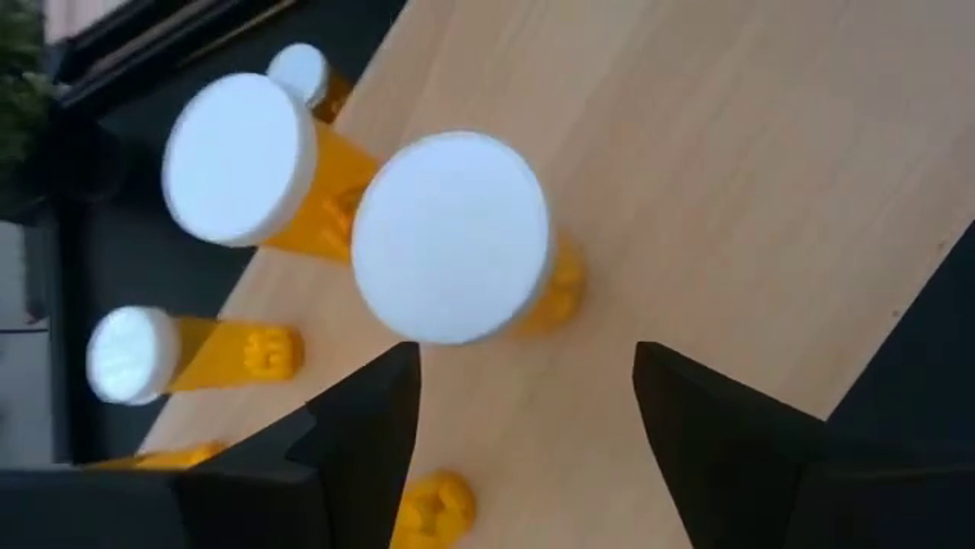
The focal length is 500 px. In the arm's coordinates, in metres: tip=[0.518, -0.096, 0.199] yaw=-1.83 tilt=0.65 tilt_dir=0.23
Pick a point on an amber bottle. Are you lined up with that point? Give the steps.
Amber bottle: pixel (453, 235)
Going straight down, the gripper lands at: (574, 370)
Error right in the image ≈ -0.012 m
Error up in the image ≈ 0.025 m
Image right, in the arm's axes = (cos(yaw), sin(yaw)) = (cos(-1.83), sin(-1.83)) = (-0.256, -0.967)
Image up, in the arm's axes = (-sin(yaw), cos(yaw)) = (0.967, -0.256)
Move = error right × image right + error up × image up = -0.012 × (-0.256, -0.967) + 0.025 × (0.967, -0.256) = (0.027, 0.005) m
New position = tip + move = (0.518, -0.096) + (0.027, 0.005) = (0.545, -0.091) m
Distance to move = √(0.027² + 0.005²) = 0.027 m
Lined up (within 0.02 m)? 0.027 ≥ 0.02, so no
